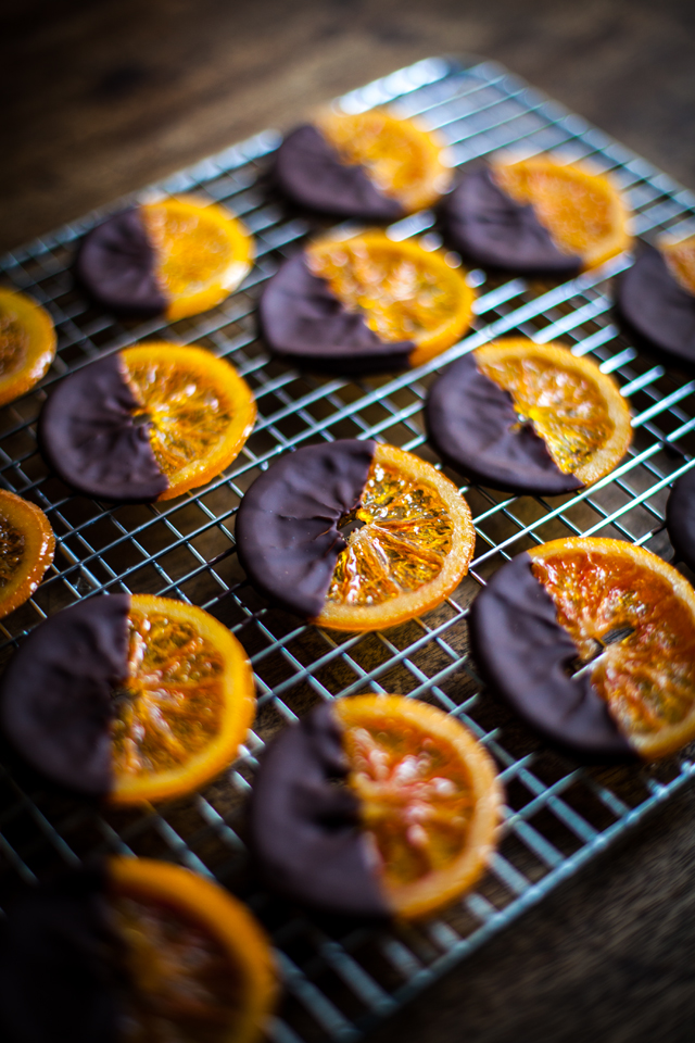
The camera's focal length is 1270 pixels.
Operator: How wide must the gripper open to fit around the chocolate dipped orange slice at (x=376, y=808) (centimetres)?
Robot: 6.9 cm
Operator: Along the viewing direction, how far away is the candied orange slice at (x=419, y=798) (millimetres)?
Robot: 351 mm
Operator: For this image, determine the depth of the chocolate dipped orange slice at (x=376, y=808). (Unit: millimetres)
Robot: 347 mm
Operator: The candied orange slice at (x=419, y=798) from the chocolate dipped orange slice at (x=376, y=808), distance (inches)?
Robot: 0.5 in
